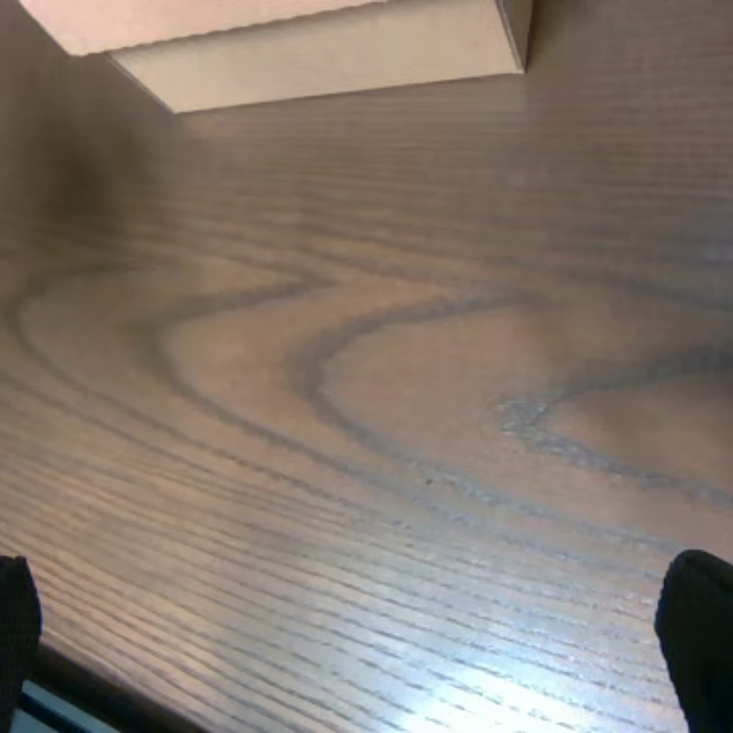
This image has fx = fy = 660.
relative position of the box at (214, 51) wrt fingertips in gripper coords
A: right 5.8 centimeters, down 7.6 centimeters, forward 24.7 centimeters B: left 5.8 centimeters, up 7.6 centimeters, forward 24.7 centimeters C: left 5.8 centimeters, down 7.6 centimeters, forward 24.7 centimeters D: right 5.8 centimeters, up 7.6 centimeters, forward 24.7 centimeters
B
